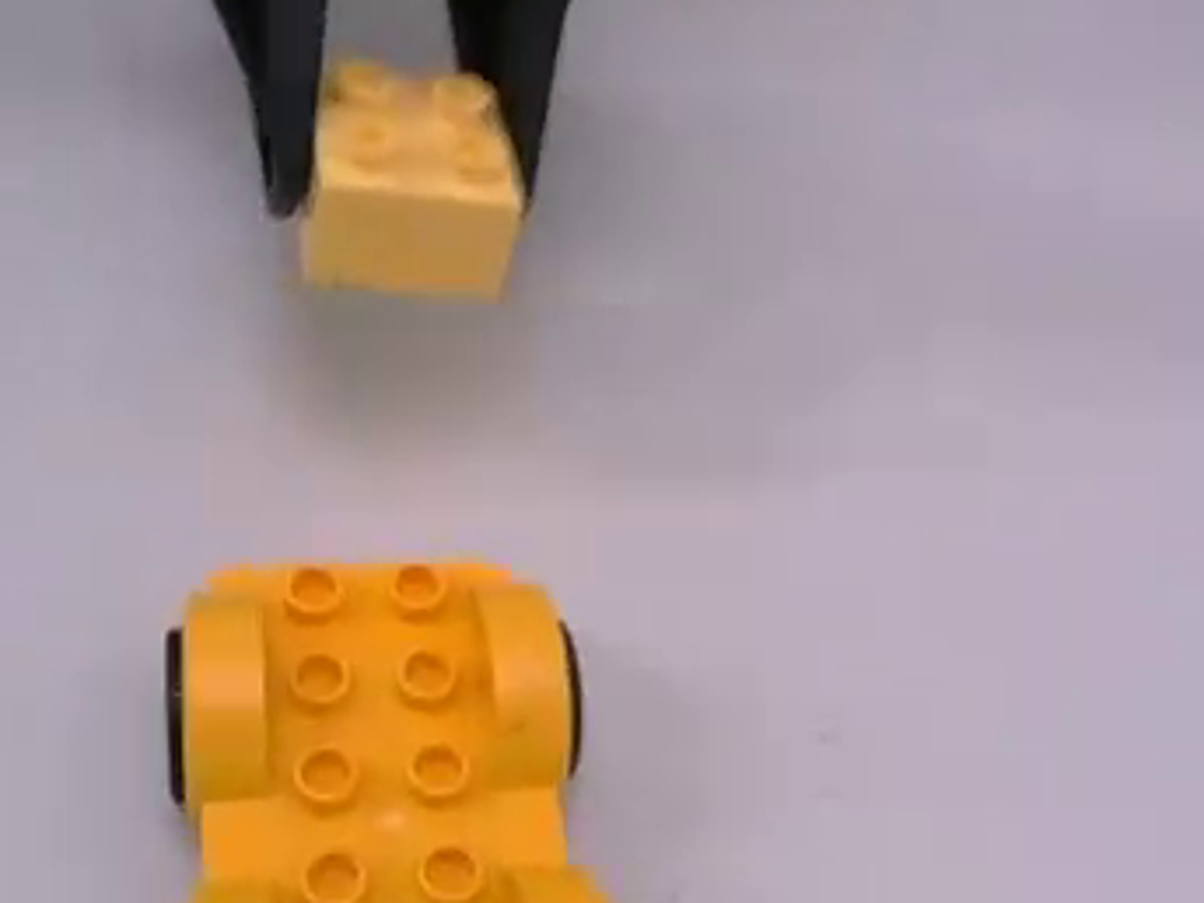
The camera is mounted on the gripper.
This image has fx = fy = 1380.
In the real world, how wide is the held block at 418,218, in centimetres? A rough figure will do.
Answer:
Approximately 3 centimetres
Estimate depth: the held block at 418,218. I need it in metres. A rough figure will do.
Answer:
Approximately 0.21 metres
